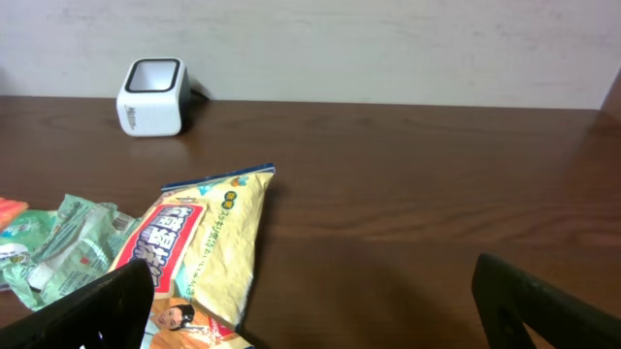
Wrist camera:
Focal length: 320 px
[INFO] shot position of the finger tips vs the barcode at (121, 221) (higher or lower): lower
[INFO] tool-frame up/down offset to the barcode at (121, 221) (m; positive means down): +0.092
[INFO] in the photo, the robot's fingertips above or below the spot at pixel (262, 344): above
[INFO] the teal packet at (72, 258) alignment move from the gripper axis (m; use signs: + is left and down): (+0.181, +0.087)
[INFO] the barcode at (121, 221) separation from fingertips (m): 0.265
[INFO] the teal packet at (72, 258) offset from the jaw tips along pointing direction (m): 0.117
